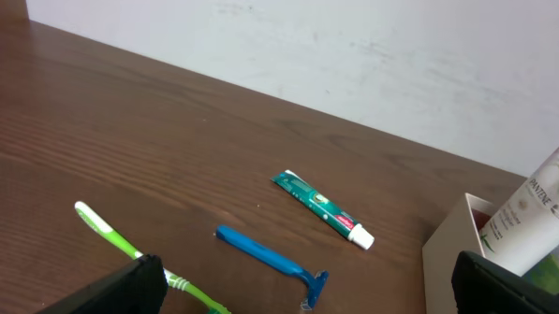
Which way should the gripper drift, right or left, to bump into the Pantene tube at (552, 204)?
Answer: Right
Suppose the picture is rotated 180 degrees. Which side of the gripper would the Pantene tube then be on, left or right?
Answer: Left
